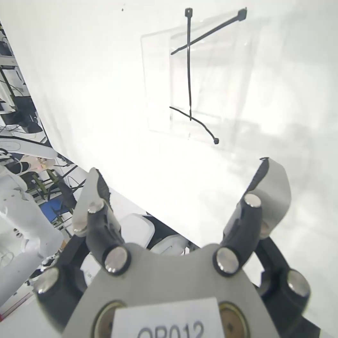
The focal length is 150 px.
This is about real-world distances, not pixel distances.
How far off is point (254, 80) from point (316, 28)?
4.6cm

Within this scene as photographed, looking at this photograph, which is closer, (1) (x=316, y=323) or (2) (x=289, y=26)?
(2) (x=289, y=26)

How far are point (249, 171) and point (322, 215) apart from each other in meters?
0.077

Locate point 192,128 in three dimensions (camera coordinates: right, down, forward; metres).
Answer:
(0.033, -0.054, 0.188)

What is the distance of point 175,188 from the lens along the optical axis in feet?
0.856

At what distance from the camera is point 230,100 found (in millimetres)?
145

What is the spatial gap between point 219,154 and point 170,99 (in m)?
0.098

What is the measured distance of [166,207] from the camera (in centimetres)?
30.2

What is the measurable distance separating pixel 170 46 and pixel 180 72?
29 mm

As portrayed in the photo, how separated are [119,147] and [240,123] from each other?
25.4cm

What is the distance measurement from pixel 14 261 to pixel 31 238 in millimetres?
78

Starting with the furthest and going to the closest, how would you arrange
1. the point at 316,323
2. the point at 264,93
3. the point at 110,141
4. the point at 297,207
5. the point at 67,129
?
the point at 67,129, the point at 110,141, the point at 316,323, the point at 297,207, the point at 264,93

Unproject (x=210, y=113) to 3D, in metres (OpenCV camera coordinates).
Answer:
(0.050, -0.066, 0.164)

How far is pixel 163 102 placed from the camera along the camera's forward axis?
0.198 meters

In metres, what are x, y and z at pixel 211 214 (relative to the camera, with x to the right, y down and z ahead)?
(0.070, 0.072, 0.231)

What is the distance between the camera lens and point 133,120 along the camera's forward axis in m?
0.254

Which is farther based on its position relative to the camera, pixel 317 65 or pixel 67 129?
pixel 67 129

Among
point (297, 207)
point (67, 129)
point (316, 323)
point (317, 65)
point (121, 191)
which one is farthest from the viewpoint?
point (67, 129)

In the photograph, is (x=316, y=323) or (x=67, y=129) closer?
(x=316, y=323)

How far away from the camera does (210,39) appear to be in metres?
0.132

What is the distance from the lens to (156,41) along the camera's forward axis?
0.544 ft

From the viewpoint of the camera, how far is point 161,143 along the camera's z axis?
23.6 cm

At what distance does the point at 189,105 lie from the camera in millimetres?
177
